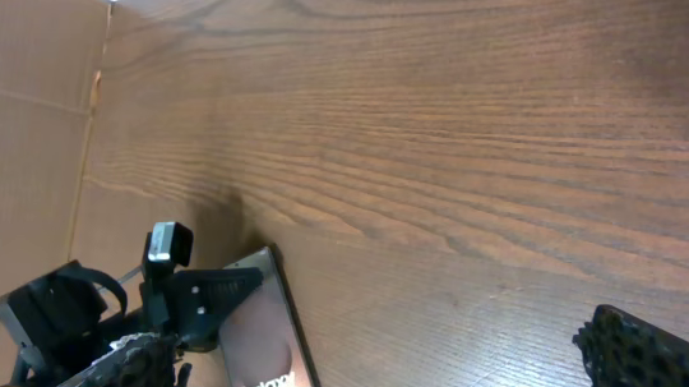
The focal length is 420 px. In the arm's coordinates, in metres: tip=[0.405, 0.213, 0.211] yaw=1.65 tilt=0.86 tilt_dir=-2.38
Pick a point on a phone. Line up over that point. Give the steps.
Phone: pixel (272, 378)
Going straight down, the gripper lands at: (563, 316)
Gap right in the image ≈ -0.259 m
Gap up in the image ≈ -0.068 m
Image right, in the arm's axes = (cos(yaw), sin(yaw)) = (cos(1.65), sin(1.65)) = (-0.079, 0.997)
Image up, in the arm's axes = (-sin(yaw), cos(yaw)) = (-0.997, -0.079)
Move = gap right · image right + gap up · image up = -0.259 · (-0.079, 0.997) + (-0.068) · (-0.997, -0.079) = (0.088, -0.253) m
New position = tip + move = (0.405, 0.213) + (0.088, -0.253) = (0.493, -0.040) m
Length of the move = √(0.088² + (-0.253)²) = 0.268 m
Already lined up (within 0.02 m)? 0.268 ≥ 0.02, so no
